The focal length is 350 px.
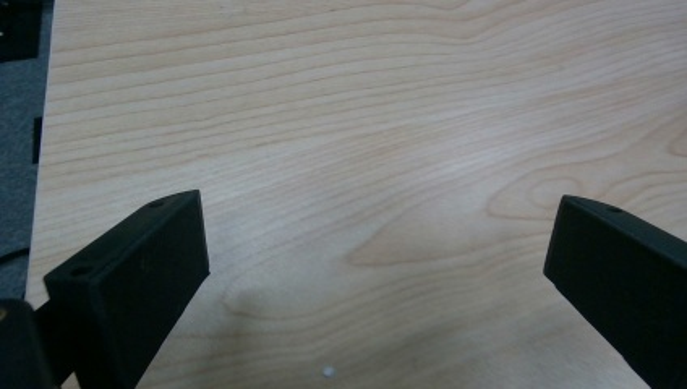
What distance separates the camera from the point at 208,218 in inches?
4.99

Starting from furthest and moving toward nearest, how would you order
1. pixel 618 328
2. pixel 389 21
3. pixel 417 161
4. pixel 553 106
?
pixel 389 21 > pixel 553 106 > pixel 417 161 > pixel 618 328

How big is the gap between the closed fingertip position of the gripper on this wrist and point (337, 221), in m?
0.02

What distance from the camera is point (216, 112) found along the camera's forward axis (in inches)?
5.90

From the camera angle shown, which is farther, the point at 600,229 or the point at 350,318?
the point at 350,318

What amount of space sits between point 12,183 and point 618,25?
3.547ft

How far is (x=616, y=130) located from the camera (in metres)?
0.16

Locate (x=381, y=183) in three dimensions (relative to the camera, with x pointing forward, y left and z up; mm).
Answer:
(138, -15, 4)

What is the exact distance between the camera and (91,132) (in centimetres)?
14.1

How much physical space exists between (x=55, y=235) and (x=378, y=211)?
113mm

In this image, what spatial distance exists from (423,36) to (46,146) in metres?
0.18

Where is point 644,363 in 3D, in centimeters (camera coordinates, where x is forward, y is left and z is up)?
(6.7, -5.7, -3.2)

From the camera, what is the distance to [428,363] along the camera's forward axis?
4.24 inches

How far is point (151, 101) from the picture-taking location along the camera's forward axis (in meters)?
0.15

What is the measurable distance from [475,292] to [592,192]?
0.231 feet

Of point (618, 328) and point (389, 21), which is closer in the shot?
point (618, 328)

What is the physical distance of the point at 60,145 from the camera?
0.14 metres

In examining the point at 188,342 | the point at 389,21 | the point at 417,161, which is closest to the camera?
the point at 188,342

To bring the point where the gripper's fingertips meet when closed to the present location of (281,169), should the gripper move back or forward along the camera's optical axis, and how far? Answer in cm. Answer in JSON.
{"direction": "forward", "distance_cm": 2.5}

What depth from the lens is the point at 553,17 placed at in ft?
0.66

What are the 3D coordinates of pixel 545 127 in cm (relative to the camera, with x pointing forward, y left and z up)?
(15.8, -9.1, 3.1)

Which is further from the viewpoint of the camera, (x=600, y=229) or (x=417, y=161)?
(x=417, y=161)

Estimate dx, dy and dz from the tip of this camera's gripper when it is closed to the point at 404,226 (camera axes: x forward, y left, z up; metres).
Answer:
(0.016, -0.013, -0.004)

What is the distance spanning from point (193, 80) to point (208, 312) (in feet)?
0.34

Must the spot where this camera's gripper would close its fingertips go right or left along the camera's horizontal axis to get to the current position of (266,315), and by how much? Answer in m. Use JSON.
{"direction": "left", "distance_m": 0.034}

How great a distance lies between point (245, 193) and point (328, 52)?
0.09 metres

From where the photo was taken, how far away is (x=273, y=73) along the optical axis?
0.16m
